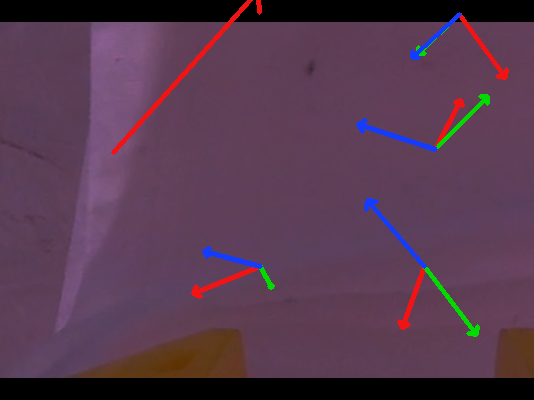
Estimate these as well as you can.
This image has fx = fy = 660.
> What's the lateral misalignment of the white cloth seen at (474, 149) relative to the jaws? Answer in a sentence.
The arm's lateral step to align the jaws with the white cloth seen at (474, 149) is 2.4 cm to the right.
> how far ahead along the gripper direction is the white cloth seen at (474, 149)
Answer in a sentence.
In the gripper's forward direction, the gap from the tips to the white cloth seen at (474, 149) measures 6.1 cm.
